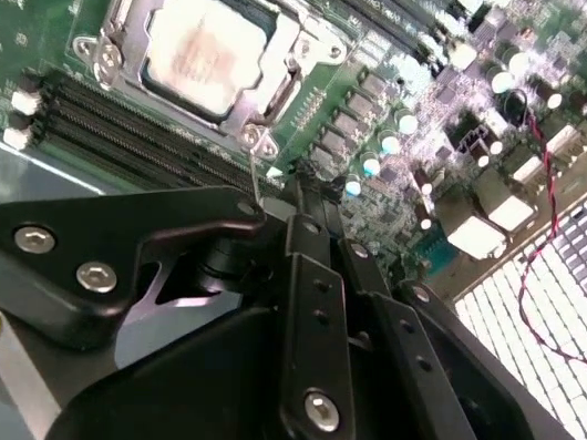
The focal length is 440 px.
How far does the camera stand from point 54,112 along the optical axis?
0.664ft

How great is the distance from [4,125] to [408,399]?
22.7cm

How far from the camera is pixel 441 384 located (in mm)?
80

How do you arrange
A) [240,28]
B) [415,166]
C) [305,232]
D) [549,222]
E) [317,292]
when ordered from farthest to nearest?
[415,166]
[549,222]
[240,28]
[305,232]
[317,292]

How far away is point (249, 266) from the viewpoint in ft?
0.36

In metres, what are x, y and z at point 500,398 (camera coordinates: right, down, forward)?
(0.043, 0.037, 0.092)

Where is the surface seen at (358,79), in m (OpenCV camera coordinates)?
(0.028, -0.062, 0.196)

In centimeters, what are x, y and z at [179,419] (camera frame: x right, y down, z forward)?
(-1.5, 2.7, 5.9)

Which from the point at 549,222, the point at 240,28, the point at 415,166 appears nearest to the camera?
the point at 240,28

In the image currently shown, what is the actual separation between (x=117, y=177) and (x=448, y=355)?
0.19 metres

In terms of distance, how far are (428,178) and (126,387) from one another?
18.8cm

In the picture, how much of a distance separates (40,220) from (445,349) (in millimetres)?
91

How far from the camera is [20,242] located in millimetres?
68

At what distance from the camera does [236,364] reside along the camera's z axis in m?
0.07

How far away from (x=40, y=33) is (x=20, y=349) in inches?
6.74

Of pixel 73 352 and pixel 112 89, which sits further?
pixel 112 89

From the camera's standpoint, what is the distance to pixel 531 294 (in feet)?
0.62

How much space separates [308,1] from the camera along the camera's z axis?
175mm

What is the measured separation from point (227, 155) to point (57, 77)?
0.09 m

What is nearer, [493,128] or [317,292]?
[317,292]

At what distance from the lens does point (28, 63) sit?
193mm

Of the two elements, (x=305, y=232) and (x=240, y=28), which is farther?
(x=240, y=28)

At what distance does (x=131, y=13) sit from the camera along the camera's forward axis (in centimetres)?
17.4
